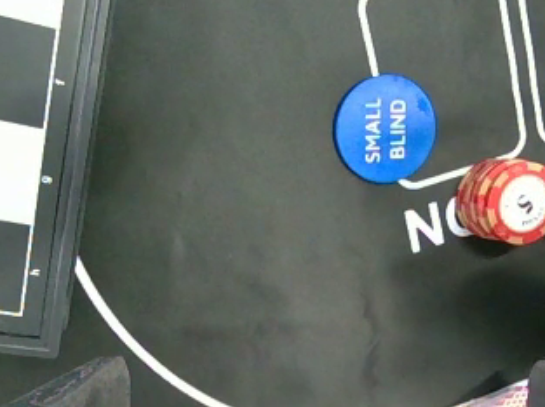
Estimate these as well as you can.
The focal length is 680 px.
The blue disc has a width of 5cm.
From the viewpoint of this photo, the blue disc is 32cm away.
